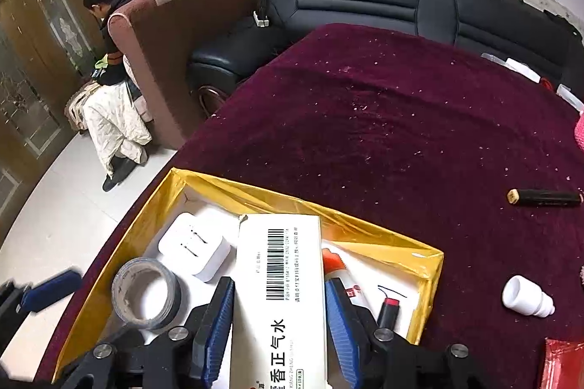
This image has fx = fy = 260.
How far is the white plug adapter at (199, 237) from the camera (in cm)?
20.0
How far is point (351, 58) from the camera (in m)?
0.34
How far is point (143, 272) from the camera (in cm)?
19.9
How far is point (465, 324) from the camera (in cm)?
14.5
